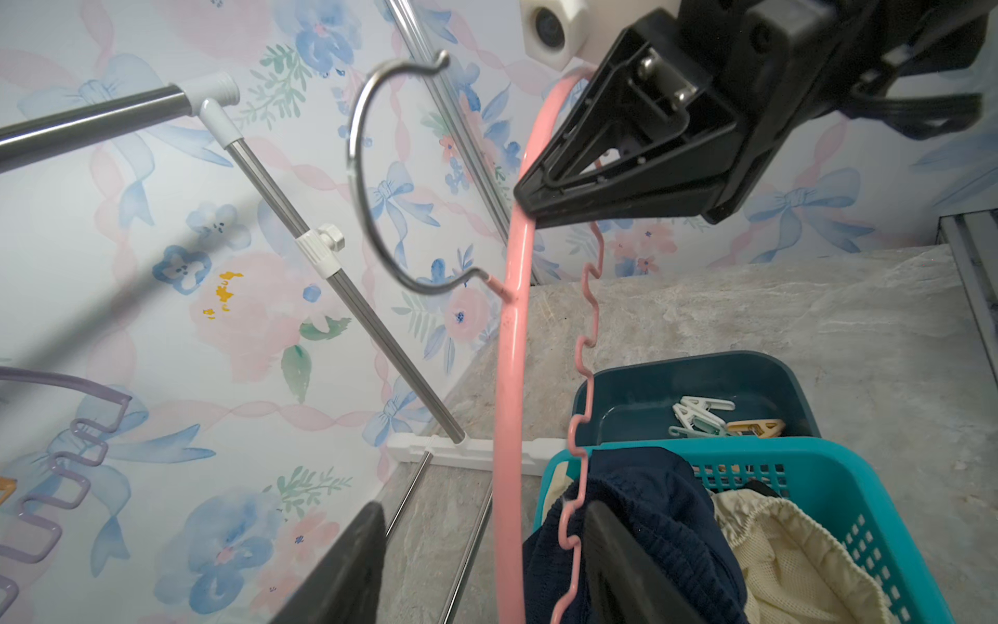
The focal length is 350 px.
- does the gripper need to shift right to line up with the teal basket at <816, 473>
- yes
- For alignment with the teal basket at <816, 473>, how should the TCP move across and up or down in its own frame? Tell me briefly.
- You'd move 0.259 m to the right and 0.140 m down.
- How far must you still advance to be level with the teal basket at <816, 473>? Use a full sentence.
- Along the gripper's pointing direction, the teal basket at <816, 473> lies ahead of the fingertips by 0.133 m.
